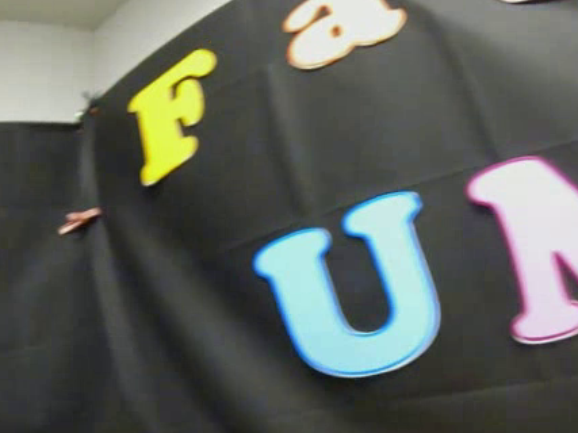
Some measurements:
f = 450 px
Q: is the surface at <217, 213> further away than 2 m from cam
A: no
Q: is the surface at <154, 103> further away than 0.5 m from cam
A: yes
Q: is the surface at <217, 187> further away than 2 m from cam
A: no
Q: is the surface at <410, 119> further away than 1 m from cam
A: no
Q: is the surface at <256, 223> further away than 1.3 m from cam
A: no
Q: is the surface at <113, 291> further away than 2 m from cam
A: no
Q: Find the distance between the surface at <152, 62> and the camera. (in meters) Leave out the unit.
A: 1.064
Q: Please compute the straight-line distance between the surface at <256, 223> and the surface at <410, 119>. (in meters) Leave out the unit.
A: 0.341
